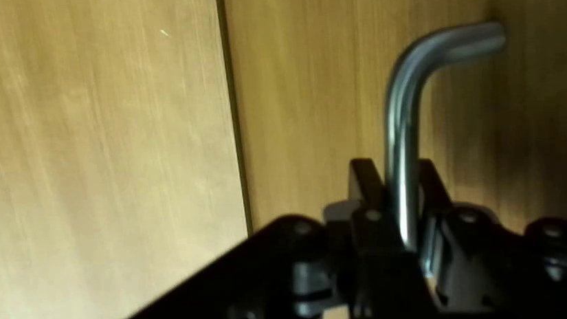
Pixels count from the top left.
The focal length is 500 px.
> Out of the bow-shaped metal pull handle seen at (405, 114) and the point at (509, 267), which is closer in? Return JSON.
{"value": "point at (509, 267)"}
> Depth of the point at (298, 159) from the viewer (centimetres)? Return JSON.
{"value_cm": 46.9}
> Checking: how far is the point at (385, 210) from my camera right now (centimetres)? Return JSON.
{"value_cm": 13.3}
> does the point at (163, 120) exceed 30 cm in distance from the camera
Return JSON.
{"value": true}
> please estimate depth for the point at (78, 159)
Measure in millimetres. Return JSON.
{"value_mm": 517}
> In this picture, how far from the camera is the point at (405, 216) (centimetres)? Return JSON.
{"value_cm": 14.3}
